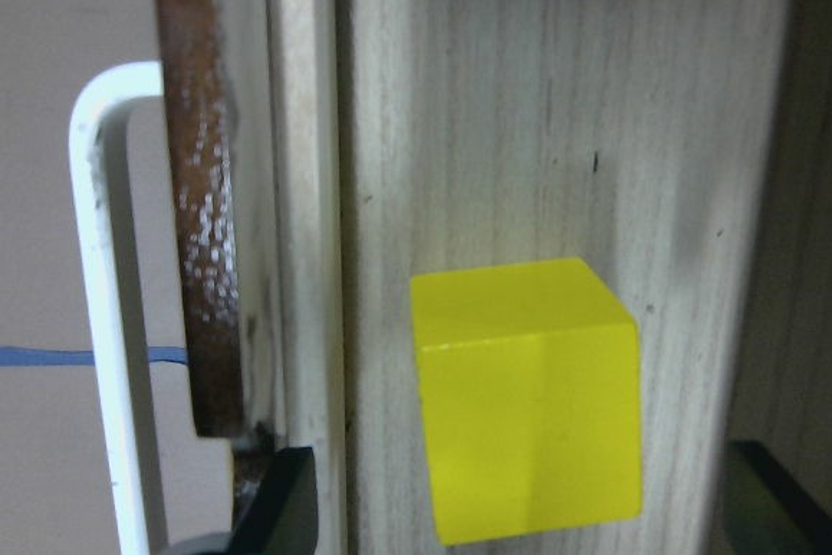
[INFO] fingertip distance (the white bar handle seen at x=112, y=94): 4.8 inches.
